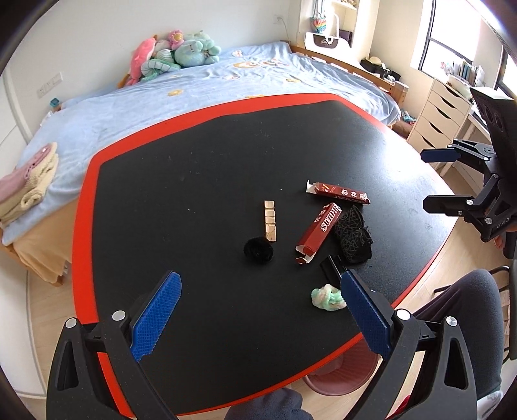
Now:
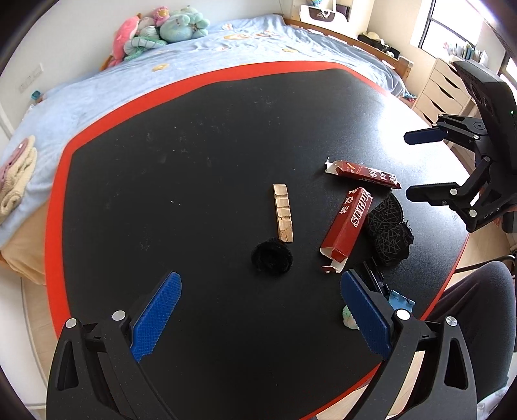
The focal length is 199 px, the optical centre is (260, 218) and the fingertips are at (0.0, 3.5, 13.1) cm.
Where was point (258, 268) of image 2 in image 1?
[247, 256]
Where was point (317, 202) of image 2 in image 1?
[297, 213]
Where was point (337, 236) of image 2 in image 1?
[308, 237]
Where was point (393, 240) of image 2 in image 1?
[353, 241]
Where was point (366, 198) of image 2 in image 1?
[335, 211]
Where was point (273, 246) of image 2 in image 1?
[260, 241]
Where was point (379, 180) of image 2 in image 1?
[350, 197]
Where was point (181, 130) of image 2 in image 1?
[196, 155]
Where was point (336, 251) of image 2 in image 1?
[306, 248]
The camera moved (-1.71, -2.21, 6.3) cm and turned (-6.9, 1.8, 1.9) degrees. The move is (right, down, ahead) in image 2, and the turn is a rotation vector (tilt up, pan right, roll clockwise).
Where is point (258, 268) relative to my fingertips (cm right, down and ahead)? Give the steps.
Same point in image 1: (247, 256)
Lens distortion: small
With the camera's turn undone = (247, 256) rotated by (6.9, -1.8, -1.9) degrees = (242, 232)
Disparity in y = 232 − 268 = -36 px
Pixels from centre = 232 − 218 = 14 px
Depth = (focal length × move down − pixels from centre × move ahead) / disparity = (199 × (-2.21) − 14 × 6.3) / (-36) = (-439.79 − 88.2) / (-36) = -527.99 / (-36) = 14.7 cm
Right of the camera = (x − centre x) × depth / focal length = (258 − 260) × 14.7 / 199 = -0.1 cm
Down from the camera = (y − centre y) × depth / focal length = (268 − 218) × 14.7 / 199 = 3.7 cm
From the fingertips = (right, down, depth) − fingertips = (-0.1, 3.7, 14.7) − (0.0, 3.5, 13.1) = (-0.1, 0.2, 1.6) cm
Between the fingers? no
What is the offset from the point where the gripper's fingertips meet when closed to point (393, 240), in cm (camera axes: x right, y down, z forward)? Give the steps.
Same point in image 1: (353, 241)
Lens distortion: too large to triangulate
Depth by eye ≈ 13.9 cm
Right of the camera ≈ 11.0 cm
Down from the camera ≈ 1.8 cm
From the fingertips = (right, down, depth) − fingertips = (11.0, 1.8, 13.9) − (0.0, 3.5, 13.1) = (11.0, -1.7, 0.8) cm
Between the fingers? no
